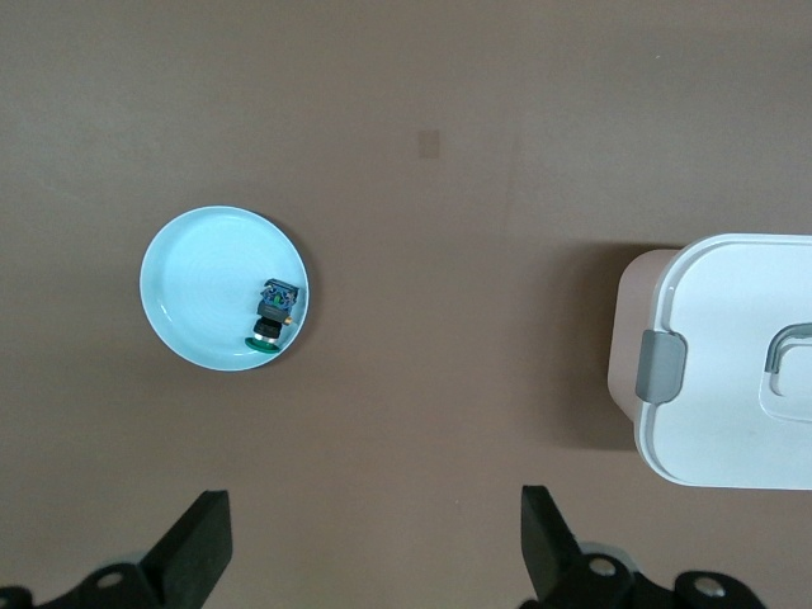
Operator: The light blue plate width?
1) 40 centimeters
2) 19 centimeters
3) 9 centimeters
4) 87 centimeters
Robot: 2
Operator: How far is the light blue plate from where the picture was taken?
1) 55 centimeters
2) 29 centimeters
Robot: 1
